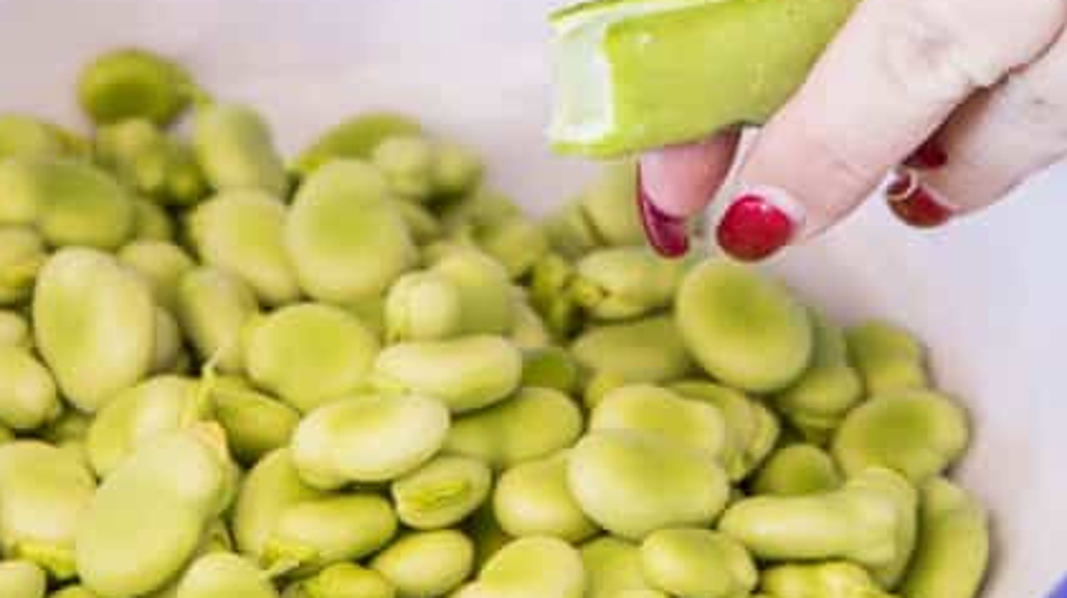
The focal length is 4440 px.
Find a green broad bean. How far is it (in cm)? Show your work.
Location: (835, 525)
Opposite edges: (723, 528), (916, 523)
Apparent size = √((916 − 723)² + (528 − 523)²) = 193 px
True size ≈ 2.3 cm
Depth = focal length × true size ÷ apparent size = 4440 × 2.3 ÷ 193 = 52.9 cm
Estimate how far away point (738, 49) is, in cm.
52.7
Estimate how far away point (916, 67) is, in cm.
51.6
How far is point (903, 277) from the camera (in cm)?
59.3
